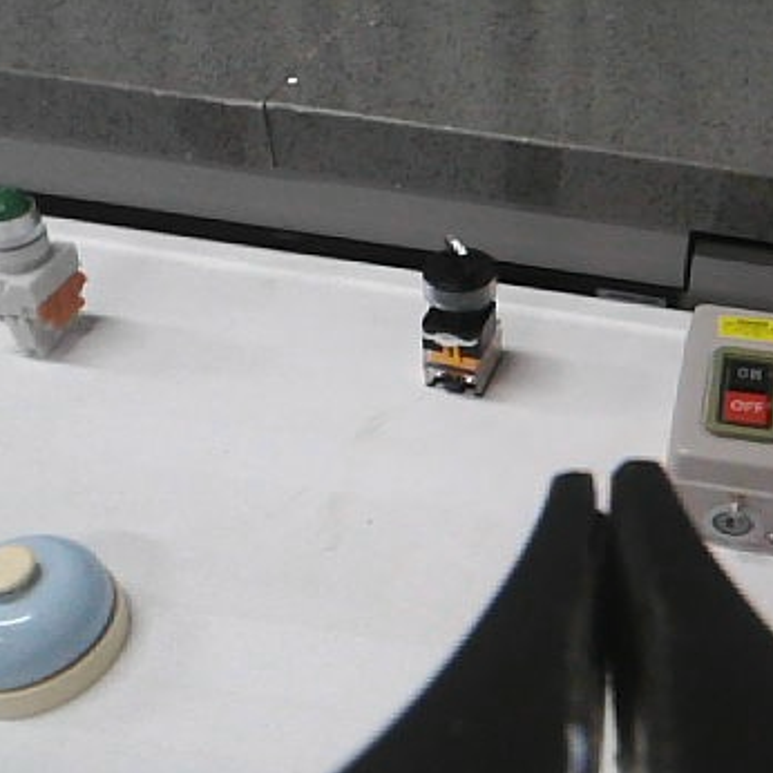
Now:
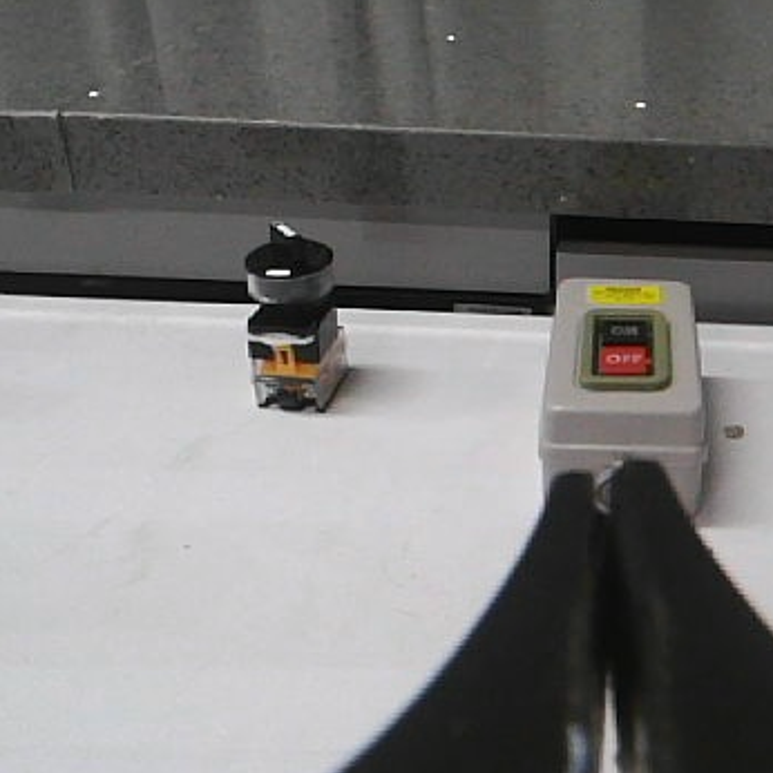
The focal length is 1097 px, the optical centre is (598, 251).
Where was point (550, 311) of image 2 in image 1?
[683, 312]
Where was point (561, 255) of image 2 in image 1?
[698, 258]
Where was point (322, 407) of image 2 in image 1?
[480, 392]
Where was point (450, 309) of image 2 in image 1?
[592, 293]
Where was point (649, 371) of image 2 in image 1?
[767, 423]
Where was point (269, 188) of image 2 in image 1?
[442, 182]
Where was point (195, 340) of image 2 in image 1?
[374, 307]
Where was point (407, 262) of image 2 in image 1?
[558, 251]
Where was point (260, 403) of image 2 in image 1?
[428, 382]
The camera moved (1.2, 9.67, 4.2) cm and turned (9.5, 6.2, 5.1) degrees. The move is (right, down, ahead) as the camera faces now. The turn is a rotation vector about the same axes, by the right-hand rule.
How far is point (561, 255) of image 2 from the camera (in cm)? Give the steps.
Same point in image 1: (698, 258)
Lens distortion: small
Without the rotation = (698, 258) rotated by (-9.5, -6.2, -5.1) degrees = (588, 438)
Disparity in y = 438 − 255 = 183 px
Pixels from centre = 438 − 251 = 187 px
Depth = (focal length × move down − pixels from centre × move ahead) ÷ disparity = (1097 × 9.67 − 187 × 4.2) ÷ 183 = (10607.99 − 785.4) ÷ 183 = 9822.59 ÷ 183 = 53.7 cm
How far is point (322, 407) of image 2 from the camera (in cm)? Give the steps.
Same point in image 1: (480, 392)
Lens distortion: small
Without the rotation = (480, 392) rotated by (-9.5, -6.2, -5.1) degrees = (373, 603)
Disparity in y = 603 − 407 = 196 px
Pixels from centre = 603 − 251 = 352 px
Depth = (focal length × move down − pixels from centre × move ahead) ÷ disparity = (1097 × 9.67 − 352 × 4.2) ÷ 196 = (10607.99 − 1478.4) ÷ 196 = 9129.59 ÷ 196 = 46.6 cm
